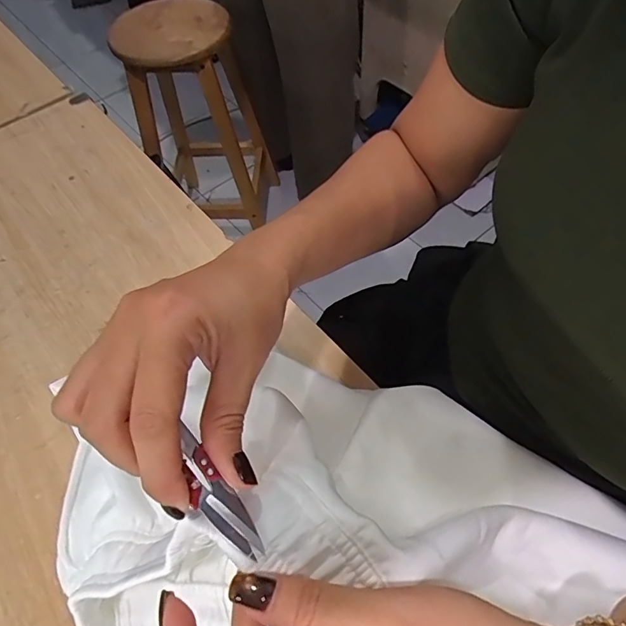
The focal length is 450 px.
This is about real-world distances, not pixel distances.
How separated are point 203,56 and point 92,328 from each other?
79.6 centimetres

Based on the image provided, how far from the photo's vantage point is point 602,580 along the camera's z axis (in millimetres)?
286

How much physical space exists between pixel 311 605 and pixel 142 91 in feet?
3.891

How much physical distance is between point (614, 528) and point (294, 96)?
3.838 feet

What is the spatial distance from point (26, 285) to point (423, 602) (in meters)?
0.482

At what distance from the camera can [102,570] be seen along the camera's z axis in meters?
0.261

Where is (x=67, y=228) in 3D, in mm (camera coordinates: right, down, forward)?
(-277, -95, 520)

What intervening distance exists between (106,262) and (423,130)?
35.2 centimetres

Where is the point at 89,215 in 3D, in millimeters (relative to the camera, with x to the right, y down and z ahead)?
(-257, -112, 529)

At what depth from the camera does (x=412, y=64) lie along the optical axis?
4.333ft

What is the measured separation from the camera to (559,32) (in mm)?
219

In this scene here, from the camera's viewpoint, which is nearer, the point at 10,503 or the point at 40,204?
the point at 10,503

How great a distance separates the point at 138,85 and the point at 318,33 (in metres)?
0.448

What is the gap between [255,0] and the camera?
3.852ft

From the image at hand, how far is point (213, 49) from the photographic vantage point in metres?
1.039

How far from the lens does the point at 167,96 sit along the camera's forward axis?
3.938 feet

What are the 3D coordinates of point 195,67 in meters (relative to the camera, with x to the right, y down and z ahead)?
(-0.259, -0.541, 1.008)

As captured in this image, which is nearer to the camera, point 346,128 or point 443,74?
point 443,74

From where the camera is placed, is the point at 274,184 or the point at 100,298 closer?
the point at 100,298

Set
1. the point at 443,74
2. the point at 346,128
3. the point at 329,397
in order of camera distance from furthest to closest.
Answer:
the point at 346,128, the point at 329,397, the point at 443,74

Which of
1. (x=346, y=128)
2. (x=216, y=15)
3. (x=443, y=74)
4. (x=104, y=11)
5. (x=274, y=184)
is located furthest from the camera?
(x=104, y=11)

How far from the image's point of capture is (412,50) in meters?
1.303

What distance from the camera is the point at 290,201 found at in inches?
69.21
